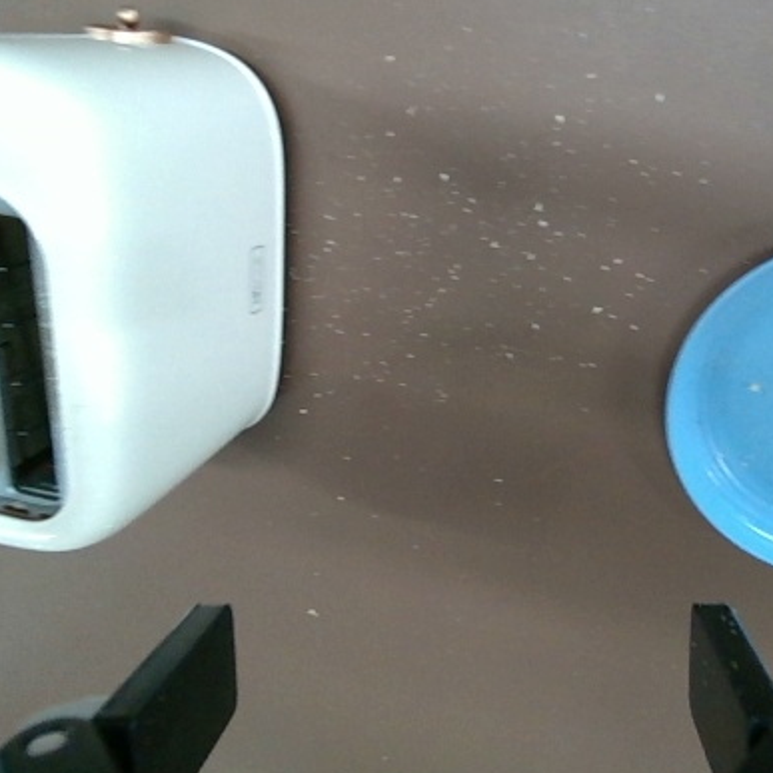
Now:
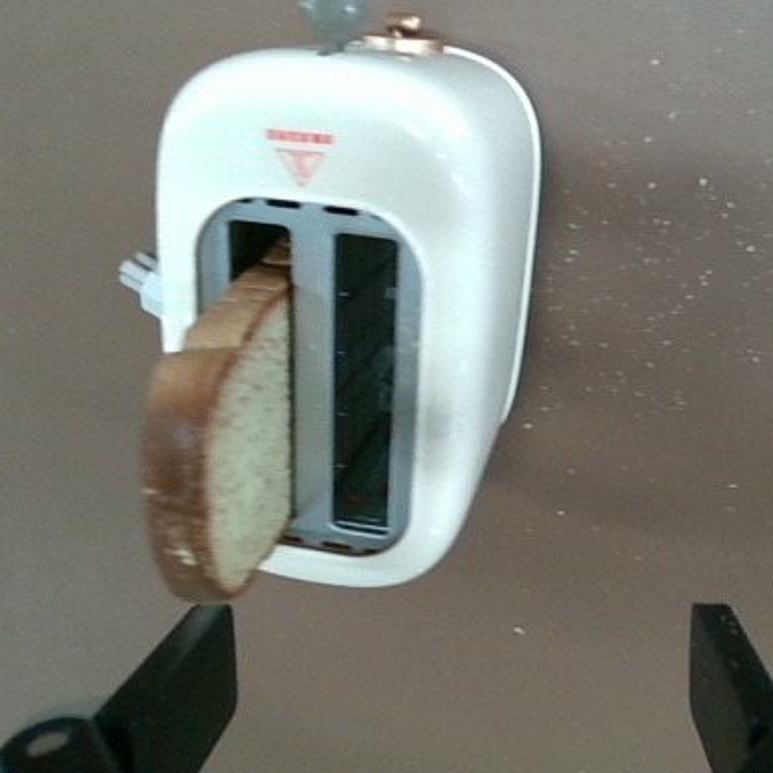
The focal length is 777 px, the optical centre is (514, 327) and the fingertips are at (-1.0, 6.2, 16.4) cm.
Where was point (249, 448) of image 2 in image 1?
out of view
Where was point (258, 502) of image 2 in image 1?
out of view
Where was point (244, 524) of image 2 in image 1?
out of view
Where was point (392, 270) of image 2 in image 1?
[26, 248]
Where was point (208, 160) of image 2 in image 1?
out of view
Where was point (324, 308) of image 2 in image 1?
out of view
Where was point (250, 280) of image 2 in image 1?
out of view
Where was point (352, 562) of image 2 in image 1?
[23, 525]
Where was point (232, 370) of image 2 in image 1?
out of view
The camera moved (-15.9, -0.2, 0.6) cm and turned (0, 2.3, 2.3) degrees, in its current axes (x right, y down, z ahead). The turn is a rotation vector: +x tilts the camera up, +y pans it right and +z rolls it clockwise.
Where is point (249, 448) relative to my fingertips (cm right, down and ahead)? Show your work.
Same point in image 1: out of view, so can't triangulate
Depth by eye ~ 27.2 cm
Right of the camera = (x - centre x) * depth / focal length = (249 - 514) * 27.2 / 777 = -9.3 cm
Down from the camera = (y - centre y) * depth / focal length = (448 - 327) * 27.2 / 777 = 4.2 cm
From the fingertips = (right, down, depth) - fingertips = (-9.3, 4.2, 27.2) - (-1.0, 6.2, 16.4) = (-8.3, -2.0, 10.8) cm
If I closed now, would that point be between the fingertips? no
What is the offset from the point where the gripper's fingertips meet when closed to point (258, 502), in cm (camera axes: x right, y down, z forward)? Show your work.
Same point in image 1: out of view, so can't triangulate
Depth by eye ~ 28.8 cm
Right of the camera = (x - centre x) * depth / focal length = (258 - 514) * 28.8 / 777 = -9.5 cm
Down from the camera = (y - centre y) * depth / focal length = (502 - 327) * 28.8 / 777 = 6.5 cm
From the fingertips = (right, down, depth) - fingertips = (-9.5, 6.5, 28.8) - (-1.0, 6.2, 16.4) = (-8.5, 0.3, 12.4) cm
If I closed now, would that point be between the fingertips? no
